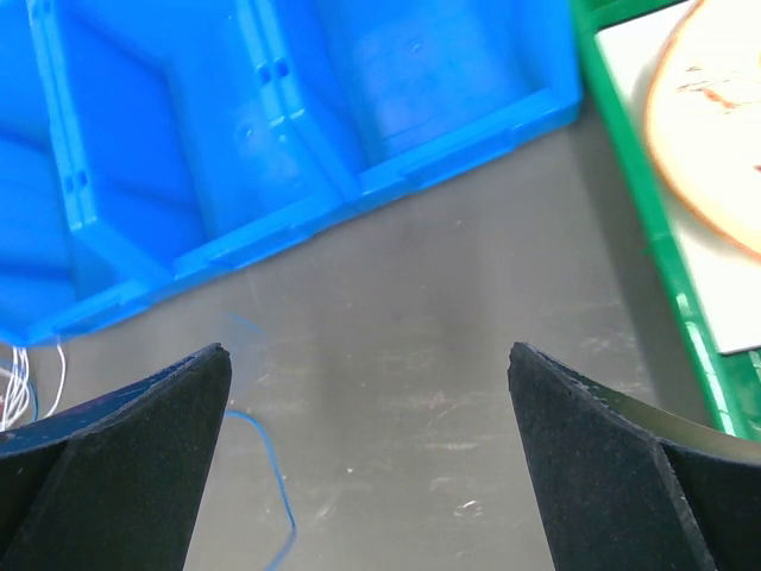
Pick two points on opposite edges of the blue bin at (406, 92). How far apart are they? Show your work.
Actual size ≈ 16.7 cm
Edges: (283, 104), (578, 104)
Apparent size = 578 − 283 = 295 px
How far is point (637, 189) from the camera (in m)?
0.24
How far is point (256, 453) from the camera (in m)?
0.37
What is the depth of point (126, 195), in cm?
31.8
